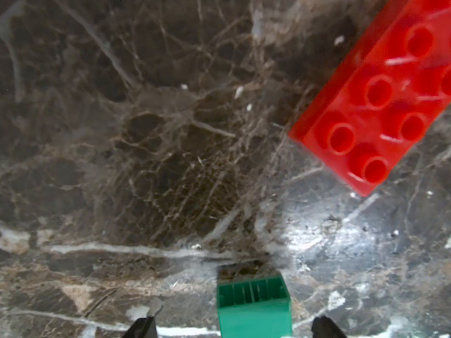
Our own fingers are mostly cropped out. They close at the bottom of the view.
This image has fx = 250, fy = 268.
How much should the claw move across and up or down to aim at the red brick located at (395,82) (cm)? Number only. Count right and up as positive.
5.1, 8.1
Estimate how far the dark-green brick located at (251,308) sits to the left or right of the gripper tips. Measure in cm. Number only. Use signs: + is right.
0.8
Give me the range from the camera to the dark-green brick located at (251,308). Measure in cm. Number only.
10.5
